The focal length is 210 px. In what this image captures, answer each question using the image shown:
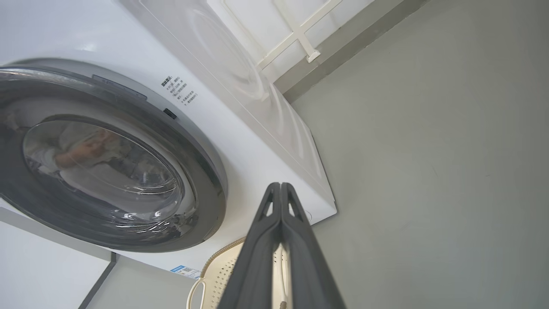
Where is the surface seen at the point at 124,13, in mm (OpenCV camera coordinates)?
(-185, -172, 245)

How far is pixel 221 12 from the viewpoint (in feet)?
3.008

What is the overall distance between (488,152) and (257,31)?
954 mm

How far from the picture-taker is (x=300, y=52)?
1044 mm

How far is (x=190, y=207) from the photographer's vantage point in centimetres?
41.3

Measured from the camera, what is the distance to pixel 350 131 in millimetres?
678

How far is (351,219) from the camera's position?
49.0 cm

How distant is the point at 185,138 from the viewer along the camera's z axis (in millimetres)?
305

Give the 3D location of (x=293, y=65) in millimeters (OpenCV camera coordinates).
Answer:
(96, -461, 1080)

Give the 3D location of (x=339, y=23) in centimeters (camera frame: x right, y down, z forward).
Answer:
(32.1, -65.5, 103.0)

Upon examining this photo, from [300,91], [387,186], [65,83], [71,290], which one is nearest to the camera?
[65,83]

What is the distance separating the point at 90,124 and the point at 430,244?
1.973 ft

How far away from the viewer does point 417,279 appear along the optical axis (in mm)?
342

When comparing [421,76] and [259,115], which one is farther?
[421,76]

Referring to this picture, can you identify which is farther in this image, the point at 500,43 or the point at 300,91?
the point at 300,91

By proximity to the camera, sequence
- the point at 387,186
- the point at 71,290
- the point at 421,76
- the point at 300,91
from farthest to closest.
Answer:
the point at 71,290 > the point at 300,91 > the point at 421,76 > the point at 387,186

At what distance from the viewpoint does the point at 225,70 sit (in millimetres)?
395

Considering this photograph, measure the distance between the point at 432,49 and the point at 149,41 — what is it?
0.799 m

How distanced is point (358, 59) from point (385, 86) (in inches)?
11.41

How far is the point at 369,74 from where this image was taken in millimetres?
802

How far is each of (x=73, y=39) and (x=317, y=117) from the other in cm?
73.2

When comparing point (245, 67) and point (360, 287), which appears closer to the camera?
point (360, 287)

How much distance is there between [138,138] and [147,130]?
3.4 centimetres
